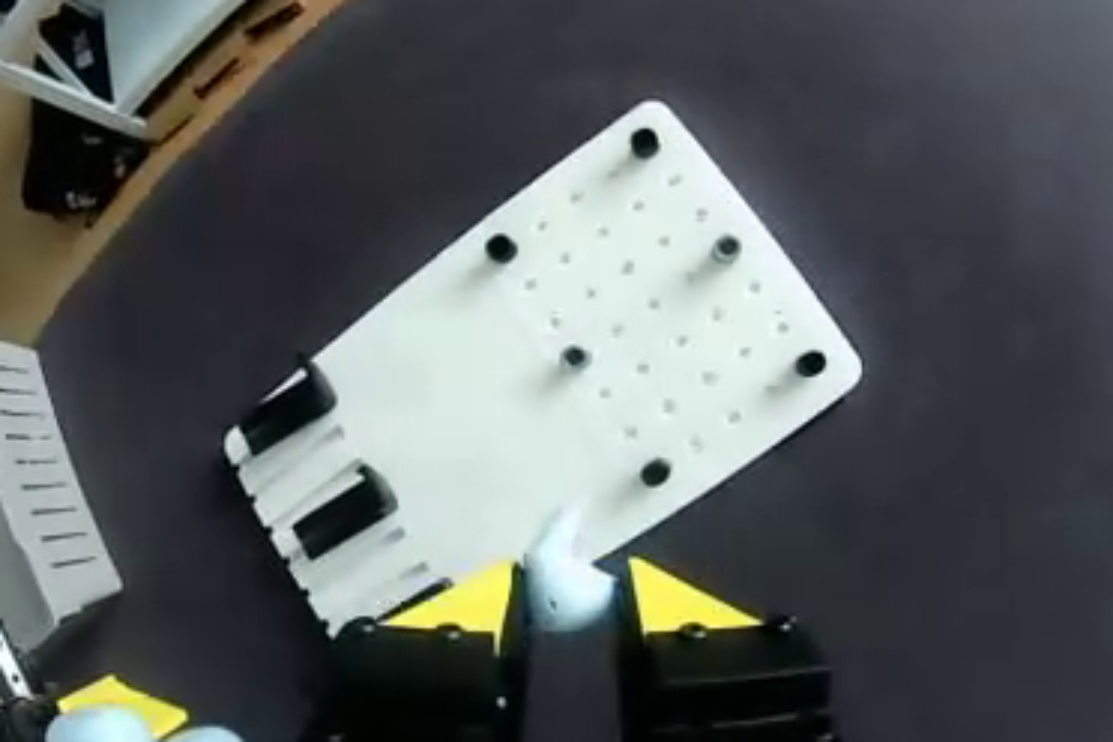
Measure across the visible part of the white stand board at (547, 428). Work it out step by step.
Real span ~ 15.8 cm
Opposite edges: (429, 265), (629, 541)
Apparent span = sqrt((629 - 429)**2 + (541 - 265)**2) = 341 px
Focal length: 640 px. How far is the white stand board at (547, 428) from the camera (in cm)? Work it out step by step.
Distance from the camera = focal length * real span / apparent span = 640 * 15.8 / 341 = 29.7 cm
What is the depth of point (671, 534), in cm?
27.4
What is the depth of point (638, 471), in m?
0.27
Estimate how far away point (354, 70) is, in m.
0.32
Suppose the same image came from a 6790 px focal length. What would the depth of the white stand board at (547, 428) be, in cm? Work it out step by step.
Distance from the camera = focal length * real span / apparent span = 6790 * 15.8 / 341 = 314.6 cm
